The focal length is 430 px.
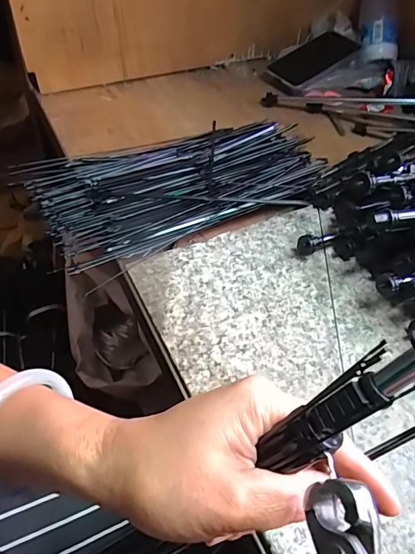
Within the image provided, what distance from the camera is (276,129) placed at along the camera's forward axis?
52.3 cm

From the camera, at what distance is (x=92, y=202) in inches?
17.53

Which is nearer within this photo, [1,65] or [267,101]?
[267,101]

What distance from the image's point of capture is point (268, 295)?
0.40 meters

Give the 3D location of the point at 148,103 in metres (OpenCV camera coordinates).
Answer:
(-0.084, -0.246, 0.608)

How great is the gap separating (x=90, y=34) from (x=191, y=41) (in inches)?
6.53

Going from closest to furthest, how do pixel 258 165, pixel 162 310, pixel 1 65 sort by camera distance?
pixel 162 310 → pixel 258 165 → pixel 1 65

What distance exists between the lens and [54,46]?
57.0 cm

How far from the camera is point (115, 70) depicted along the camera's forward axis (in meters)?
0.64

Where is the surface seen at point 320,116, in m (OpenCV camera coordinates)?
(0.167, -0.236, 0.630)

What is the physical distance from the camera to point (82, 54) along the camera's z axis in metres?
0.59

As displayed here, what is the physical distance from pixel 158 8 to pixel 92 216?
0.37 m

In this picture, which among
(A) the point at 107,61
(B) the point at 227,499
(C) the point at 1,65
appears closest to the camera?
(B) the point at 227,499

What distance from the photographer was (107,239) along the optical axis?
1.387ft

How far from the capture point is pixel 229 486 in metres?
0.17

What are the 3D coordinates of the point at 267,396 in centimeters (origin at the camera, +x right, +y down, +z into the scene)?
(2.6, 5.2, 18.7)

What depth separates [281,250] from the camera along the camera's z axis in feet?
1.43

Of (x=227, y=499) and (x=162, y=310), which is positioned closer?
(x=227, y=499)

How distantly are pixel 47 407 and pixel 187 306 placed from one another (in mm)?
186

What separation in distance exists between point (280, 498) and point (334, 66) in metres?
0.67

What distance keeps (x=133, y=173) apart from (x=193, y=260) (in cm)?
12.7

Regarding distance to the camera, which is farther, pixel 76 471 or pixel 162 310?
pixel 162 310

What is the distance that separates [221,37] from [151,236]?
0.43 m
